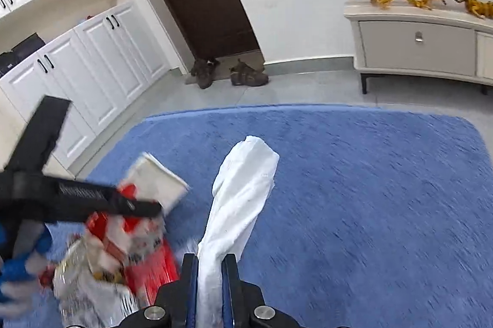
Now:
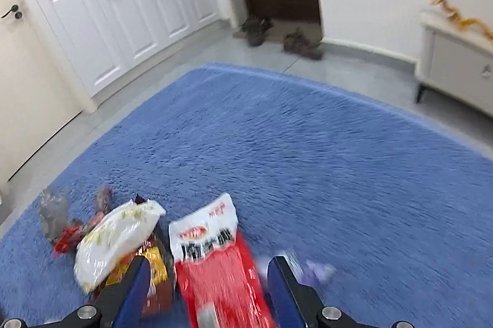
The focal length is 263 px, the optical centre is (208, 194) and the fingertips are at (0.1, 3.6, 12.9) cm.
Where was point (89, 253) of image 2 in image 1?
[62, 277]
